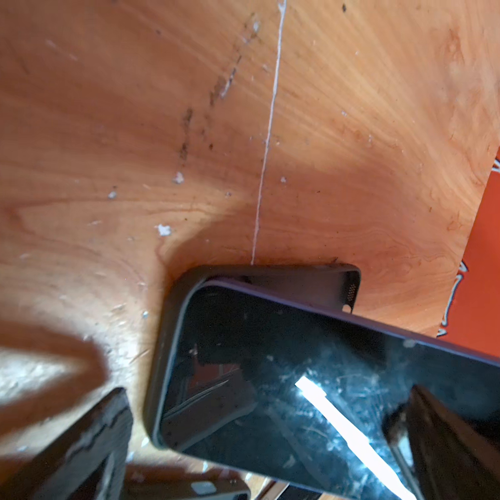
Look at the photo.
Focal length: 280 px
How much reach is still needed along the approach axis to get level with the dark phone seen at 256,344? Tell me briefly.
Approx. 0.7 inches.
Find the gripper displacement, left-right and up-down in the camera view, that aligns it with the dark phone seen at 256,344. Tell me briefly.
0.1 inches left and 0.3 inches up in the tool frame.
